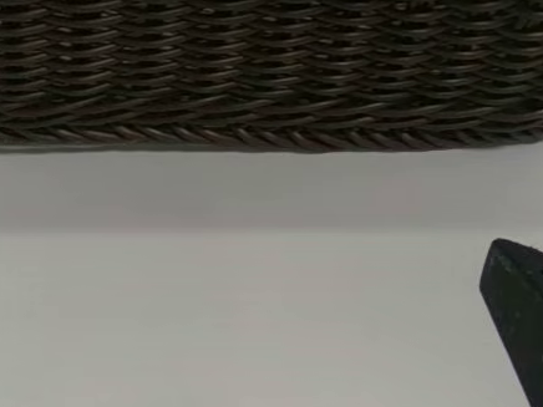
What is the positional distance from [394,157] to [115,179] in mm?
100

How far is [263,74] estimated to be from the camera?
27.2 cm

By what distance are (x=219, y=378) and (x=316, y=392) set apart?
0.026 metres

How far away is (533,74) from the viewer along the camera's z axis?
28.9 centimetres

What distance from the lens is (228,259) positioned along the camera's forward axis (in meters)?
0.253

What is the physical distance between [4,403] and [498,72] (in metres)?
0.192

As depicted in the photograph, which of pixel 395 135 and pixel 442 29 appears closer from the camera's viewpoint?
pixel 442 29

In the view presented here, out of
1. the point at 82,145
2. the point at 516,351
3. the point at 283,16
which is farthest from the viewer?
the point at 82,145

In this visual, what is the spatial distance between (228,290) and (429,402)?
65 mm

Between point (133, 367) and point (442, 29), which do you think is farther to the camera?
point (442, 29)

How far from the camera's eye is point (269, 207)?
0.898 ft

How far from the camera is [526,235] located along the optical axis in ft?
0.913

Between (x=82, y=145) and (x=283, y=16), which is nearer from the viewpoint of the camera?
(x=283, y=16)

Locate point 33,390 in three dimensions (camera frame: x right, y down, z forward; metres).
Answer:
(-0.064, 0.050, 0.207)

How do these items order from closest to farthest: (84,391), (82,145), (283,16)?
(84,391)
(283,16)
(82,145)

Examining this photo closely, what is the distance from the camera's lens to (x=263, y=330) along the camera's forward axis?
0.234 metres

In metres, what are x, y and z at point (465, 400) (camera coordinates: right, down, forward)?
(0.051, 0.053, 0.225)

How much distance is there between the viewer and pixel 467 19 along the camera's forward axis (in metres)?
0.266

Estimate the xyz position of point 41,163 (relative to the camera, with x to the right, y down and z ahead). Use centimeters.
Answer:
(-8.1, -1.4, 27.7)

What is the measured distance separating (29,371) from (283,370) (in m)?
0.070

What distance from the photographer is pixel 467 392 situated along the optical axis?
0.227 m

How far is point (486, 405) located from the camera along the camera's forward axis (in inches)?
8.85

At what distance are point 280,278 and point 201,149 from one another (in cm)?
6.6
